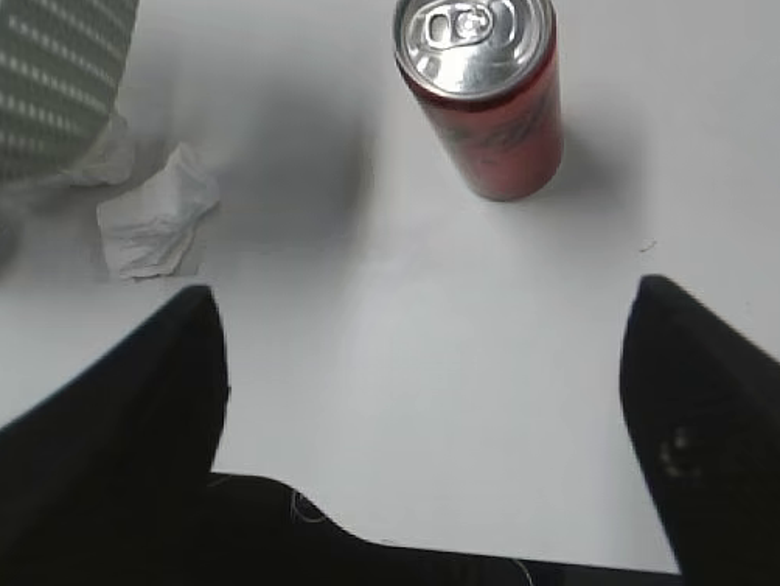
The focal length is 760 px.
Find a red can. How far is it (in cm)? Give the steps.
Position in the image: (473, 25)
Edge pixels: (406, 80), (556, 71)
Apparent size = √((556 - 406)² + (80 - 71)²) = 150 px
Physical size ≈ 5.0 cm
Depth = focal length × physical size / apparent size = 760 × 5.0 / 150 = 25.3 cm
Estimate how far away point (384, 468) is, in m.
0.360
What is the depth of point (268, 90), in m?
0.422
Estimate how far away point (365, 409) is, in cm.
36.8
